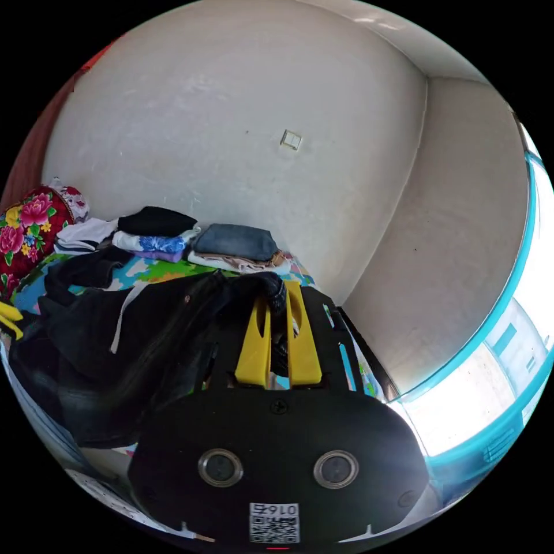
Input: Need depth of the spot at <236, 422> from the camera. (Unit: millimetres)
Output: Roughly 39 millimetres.
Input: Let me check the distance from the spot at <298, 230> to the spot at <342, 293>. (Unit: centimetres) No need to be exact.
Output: I'd say 115 centimetres.
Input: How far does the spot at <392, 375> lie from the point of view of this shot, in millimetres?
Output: Approximately 1314 millimetres.
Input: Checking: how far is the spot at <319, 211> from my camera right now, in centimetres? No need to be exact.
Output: Close to 127 centimetres.
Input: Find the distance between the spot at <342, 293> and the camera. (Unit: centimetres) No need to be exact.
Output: Roughly 204 centimetres.
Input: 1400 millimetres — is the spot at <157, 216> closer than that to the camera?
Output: yep
